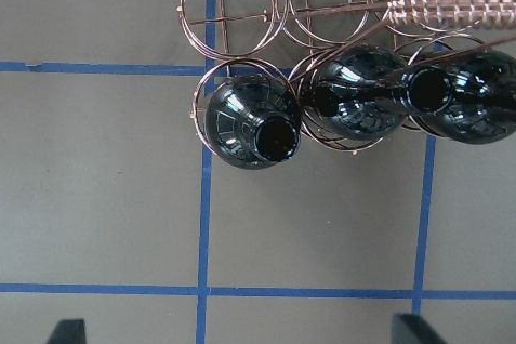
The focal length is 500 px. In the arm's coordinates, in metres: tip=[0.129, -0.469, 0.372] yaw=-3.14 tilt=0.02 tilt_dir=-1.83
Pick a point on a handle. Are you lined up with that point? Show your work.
Handle: at (477, 0)
Going straight down, the gripper lands at: (208, 171)
Error right in the image ≈ 0.103 m
Error up in the image ≈ 0.112 m
Image right, in the arm's axes = (cos(yaw), sin(yaw)) = (cos(-3.14), sin(-3.14)) = (-1.000, -0.002)
Image up, in the arm's axes = (-sin(yaw), cos(yaw)) = (0.002, -1.000)
Move = error right * image right + error up * image up = 0.103 * (-1.000, -0.002) + 0.112 * (0.002, -1.000) = (-0.103, -0.112) m
New position = tip + move = (0.129, -0.469) + (-0.103, -0.112) = (0.026, -0.581) m
Length of the move = sqrt((-0.103)^2 + (-0.112)^2) = 0.152 m
Lined up (within 0.02 m)? 0.152 >= 0.02, so no
